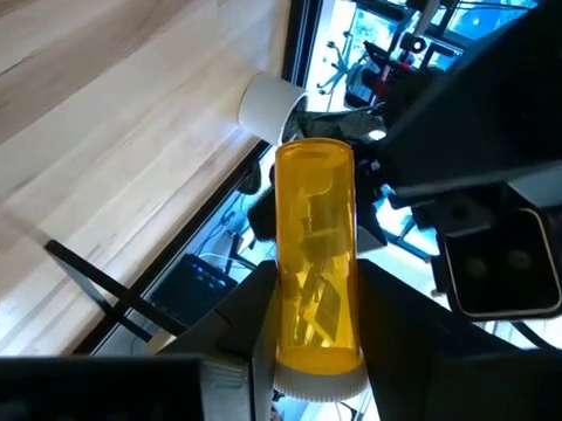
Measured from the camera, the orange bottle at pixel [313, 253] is 3.8 inches away.
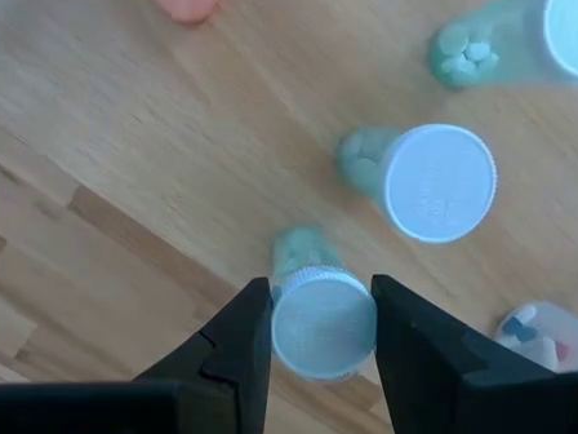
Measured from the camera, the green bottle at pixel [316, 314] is 3.6 inches away.
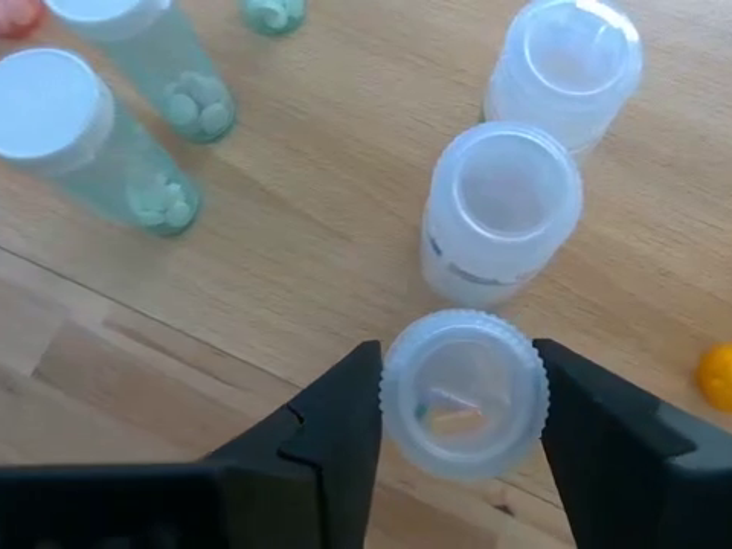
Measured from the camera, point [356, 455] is 3.1 inches away.
